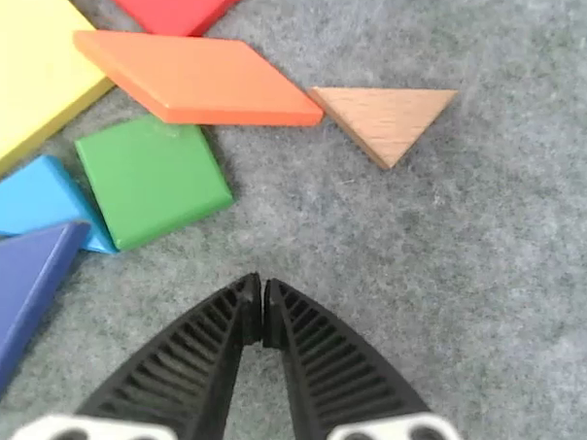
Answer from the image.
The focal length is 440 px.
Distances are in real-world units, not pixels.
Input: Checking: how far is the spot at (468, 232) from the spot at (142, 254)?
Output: That's roughly 101 millimetres.
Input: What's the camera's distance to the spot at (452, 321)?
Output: Roughly 139 millimetres from the viewpoint.
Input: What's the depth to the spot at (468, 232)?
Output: The depth is 141 millimetres.
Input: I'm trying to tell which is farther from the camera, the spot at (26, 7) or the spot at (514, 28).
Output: The spot at (514, 28) is further.
